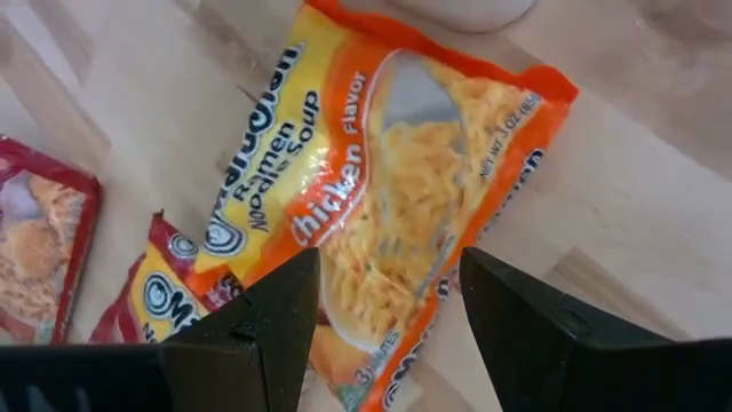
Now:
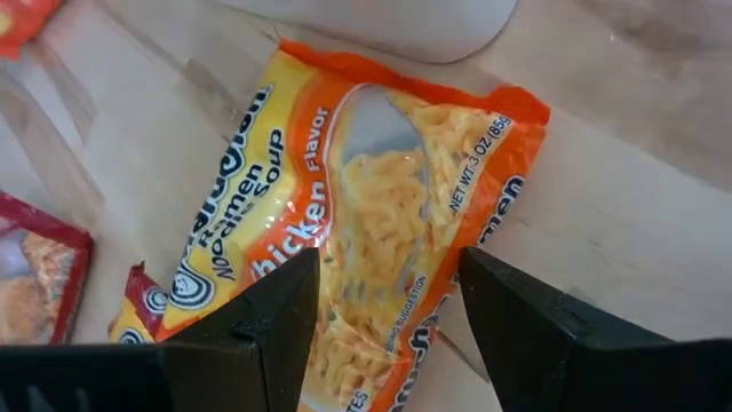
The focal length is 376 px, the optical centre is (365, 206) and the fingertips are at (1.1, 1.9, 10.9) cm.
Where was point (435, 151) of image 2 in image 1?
[471, 124]
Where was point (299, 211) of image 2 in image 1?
[335, 172]
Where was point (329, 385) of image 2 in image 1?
[367, 324]
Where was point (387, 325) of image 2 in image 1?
[419, 276]
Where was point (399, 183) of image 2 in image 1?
[436, 152]
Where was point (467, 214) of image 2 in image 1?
[493, 182]
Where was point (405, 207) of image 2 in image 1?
[441, 174]
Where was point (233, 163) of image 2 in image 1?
[264, 119]
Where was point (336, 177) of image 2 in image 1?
[375, 143]
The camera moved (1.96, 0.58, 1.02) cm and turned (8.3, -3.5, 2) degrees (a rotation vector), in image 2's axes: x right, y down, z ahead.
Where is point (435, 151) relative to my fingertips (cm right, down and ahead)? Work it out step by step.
Same point in image 1: (471, 124)
Lens distortion: small
Without the rotation = (471, 124) rotated by (-8.3, 3.5, -2) degrees = (492, 175)
Parallax in x = 492 − 435 = 57 px
Pixels from centre = 492 − 365 = 127 px
Depth = (focal length × move right − pixels from centre × move ahead) / parallax = (376 × 1.96 − 127 × 1.02) / 57 = (736.96 − 129.54) / 57 = 607.42 / 57 = 10.7 cm
Right of the camera = (x − centre x) × depth / focal length = (435 − 365) × 10.7 / 376 = 2.0 cm
Down from the camera = (y − centre y) × depth / focal length = (151 − 206) × 10.7 / 376 = -1.6 cm
From the fingertips = (right, down, depth) − fingertips = (2.0, -1.6, 10.7) − (1.1, 1.9, 10.9) = (0.9, -3.5, -0.2) cm
If I closed now, would that point be between the fingertips? no
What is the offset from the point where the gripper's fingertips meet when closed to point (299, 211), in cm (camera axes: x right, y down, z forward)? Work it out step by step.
Same point in image 1: (335, 172)
Lens distortion: small
Without the rotation = (335, 172) rotated by (-8.3, 3.5, -2) degrees = (358, 227)
Parallax in x = 358 − 299 = 59 px
Pixels from centre = 358 − 365 = -7 px
Depth = (focal length × move right − pixels from centre × move ahead) / parallax = (376 × 1.96 − (-7) × 1.02) / 59 = (736.96 − (-7.14)) / 59 = 744.1 / 59 = 12.6 cm
Right of the camera = (x − centre x) × depth / focal length = (299 − 365) × 12.6 / 376 = -2.2 cm
Down from the camera = (y − centre y) × depth / focal length = (211 − 206) × 12.6 / 376 = 0.2 cm
From the fingertips = (right, down, depth) − fingertips = (-2.2, 0.2, 12.6) − (1.1, 1.9, 10.9) = (-3.3, -1.7, 1.7) cm
If I closed now, would that point be between the fingertips? no
